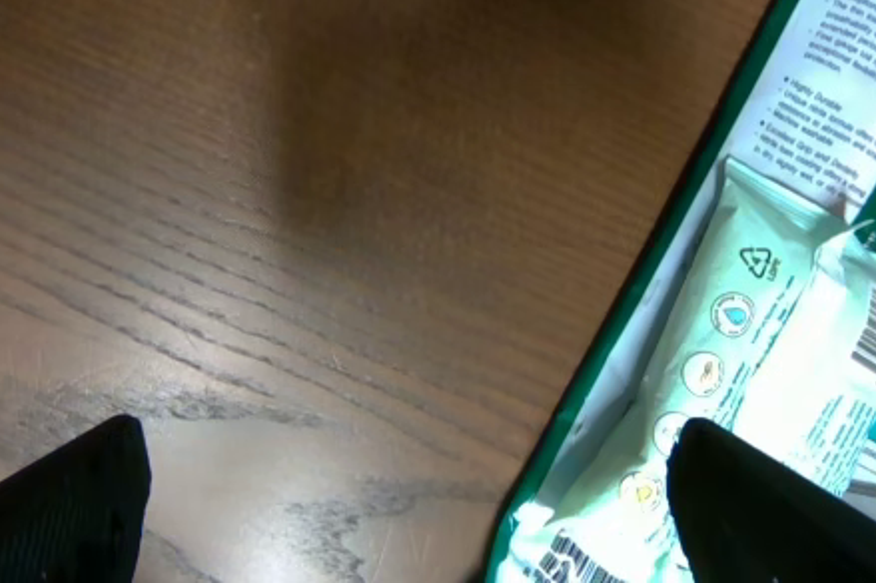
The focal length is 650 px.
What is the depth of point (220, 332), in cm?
20.0
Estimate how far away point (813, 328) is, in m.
0.187
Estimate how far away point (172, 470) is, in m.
0.204
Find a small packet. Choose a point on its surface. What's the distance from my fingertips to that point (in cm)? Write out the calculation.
Where the fingertips would meet: at (398, 452), depth ≈ 9.5 cm
Small packet: at (805, 316), depth ≈ 18.6 cm
Ahead = object depth - fingertip depth = 18.6 - 9.5 = 9.1 cm
Right of the fingertips ≈ 11.7 cm
Down from the fingertips ≈ -0.7 cm
Distance = sqrt(ahead^2 + right^2 + down^2) = sqrt(9.1^2 + 11.7^2 + (-0.7)^2) = 14.8 cm
